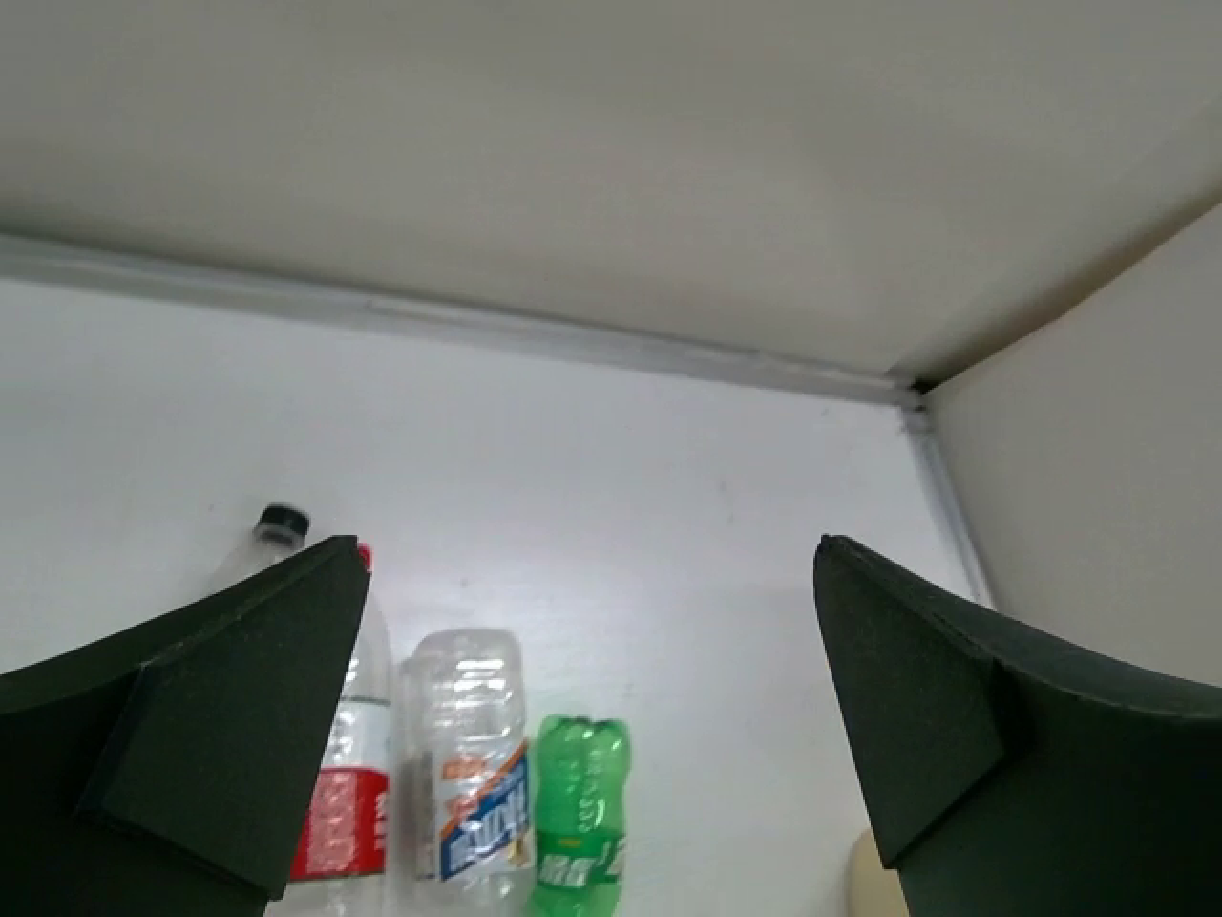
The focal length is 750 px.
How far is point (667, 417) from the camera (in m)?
0.690
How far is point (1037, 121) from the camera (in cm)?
56.1
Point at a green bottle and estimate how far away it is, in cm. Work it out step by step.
Pixel: (583, 759)
Edges: (535, 816), (622, 819)
Size in the image = √((622 − 535)² + (819 − 816)²) = 87 px
Real size ≈ 5.4 cm
Distance from the camera = focal length × real size / size in the image = 750 × 5.4 / 87 = 46.6 cm
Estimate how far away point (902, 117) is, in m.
0.542
